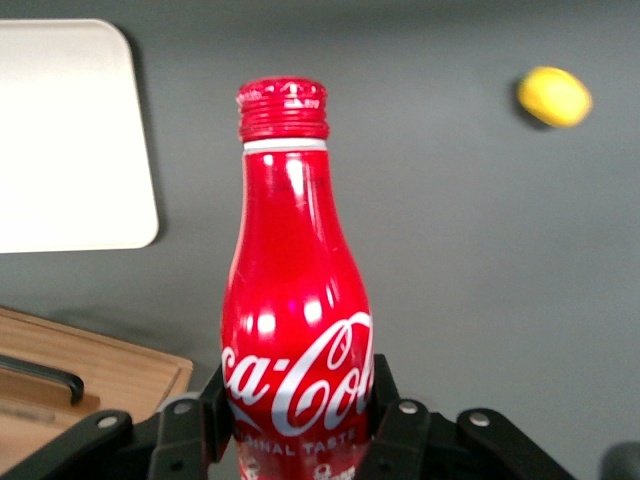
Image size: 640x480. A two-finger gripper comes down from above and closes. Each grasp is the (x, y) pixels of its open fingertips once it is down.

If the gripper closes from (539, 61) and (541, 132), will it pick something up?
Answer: Yes

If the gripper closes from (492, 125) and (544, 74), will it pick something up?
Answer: No

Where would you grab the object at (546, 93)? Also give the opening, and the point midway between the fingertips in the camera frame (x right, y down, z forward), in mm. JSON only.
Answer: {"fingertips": [[525, 129], [573, 68]], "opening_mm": 86, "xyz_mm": [275, -173, 467]}

